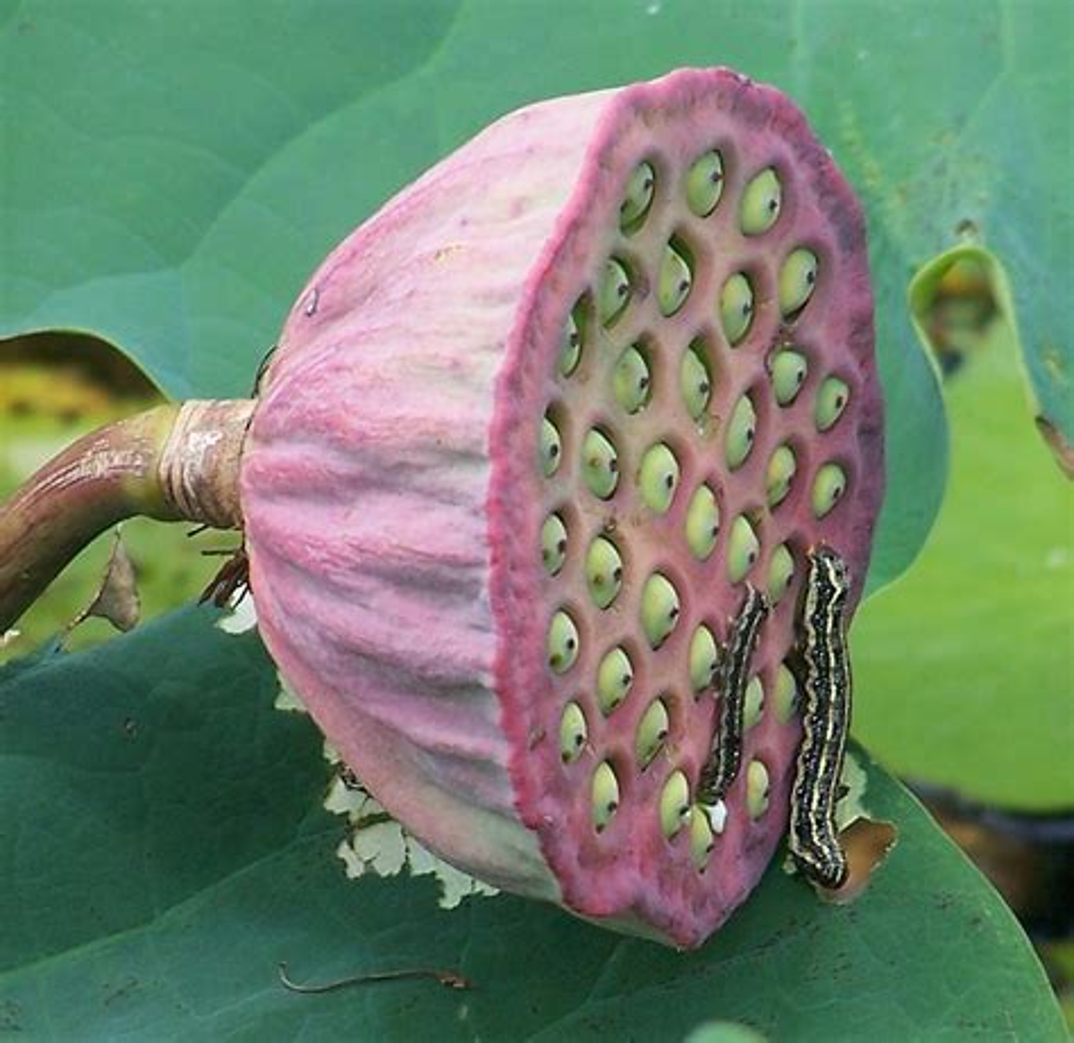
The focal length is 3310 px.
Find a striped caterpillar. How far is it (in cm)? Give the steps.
Position in the image: (821, 719)
Edge pixels: (816, 883), (825, 547)
Span in the image = sqrt((825 - 816)^2 + (883 - 547)^2) = 336 px
Actual span: about 3.6 cm
Distance = focal length * actual span / span in the image = 3310 * 3.6 / 336 = 35.5 cm
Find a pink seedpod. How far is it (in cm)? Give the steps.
Position in the image: (574, 486)
Edge pixels: (506, 887), (642, 85)
Span in the image = sqrt((642 - 506)^2 + (887 - 85)^2) = 813 px
Actual span: about 7.9 cm
Distance = focal length * actual span / span in the image = 3310 * 7.9 / 813 = 32.2 cm
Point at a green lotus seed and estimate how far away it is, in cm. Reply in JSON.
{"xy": [739, 434], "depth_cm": 33.9}
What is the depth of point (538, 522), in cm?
30.9
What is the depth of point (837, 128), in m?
0.417
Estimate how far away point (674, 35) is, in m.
0.422
